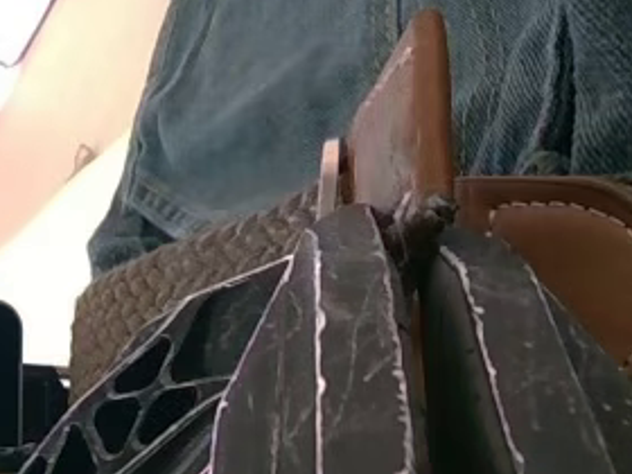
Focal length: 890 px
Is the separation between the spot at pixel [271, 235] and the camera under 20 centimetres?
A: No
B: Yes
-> B: Yes
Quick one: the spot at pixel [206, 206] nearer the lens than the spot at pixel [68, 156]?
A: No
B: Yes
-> B: Yes
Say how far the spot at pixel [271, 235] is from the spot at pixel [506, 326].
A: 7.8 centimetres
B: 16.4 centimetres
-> A: 7.8 centimetres
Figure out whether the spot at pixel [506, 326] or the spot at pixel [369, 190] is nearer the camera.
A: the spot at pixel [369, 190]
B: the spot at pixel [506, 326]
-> B: the spot at pixel [506, 326]
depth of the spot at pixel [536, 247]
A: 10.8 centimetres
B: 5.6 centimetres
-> A: 10.8 centimetres
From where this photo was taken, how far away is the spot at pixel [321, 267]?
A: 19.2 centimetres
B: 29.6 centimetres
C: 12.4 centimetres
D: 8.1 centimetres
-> D: 8.1 centimetres
